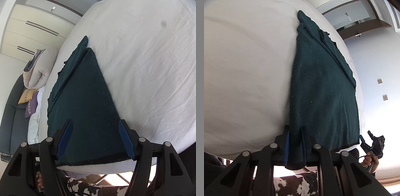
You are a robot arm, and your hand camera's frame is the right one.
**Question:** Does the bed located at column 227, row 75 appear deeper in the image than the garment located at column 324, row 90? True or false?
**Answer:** False.

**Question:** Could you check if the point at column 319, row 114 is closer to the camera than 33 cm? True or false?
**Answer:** True.

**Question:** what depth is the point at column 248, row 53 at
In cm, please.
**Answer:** The camera is 10.0 cm from the point at column 248, row 53.

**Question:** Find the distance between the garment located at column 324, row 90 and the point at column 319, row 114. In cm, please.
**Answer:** 5.5 cm

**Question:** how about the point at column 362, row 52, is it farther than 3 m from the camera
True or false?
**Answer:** False.

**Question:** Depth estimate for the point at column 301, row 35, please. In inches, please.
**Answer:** 7.4 in from the camera.

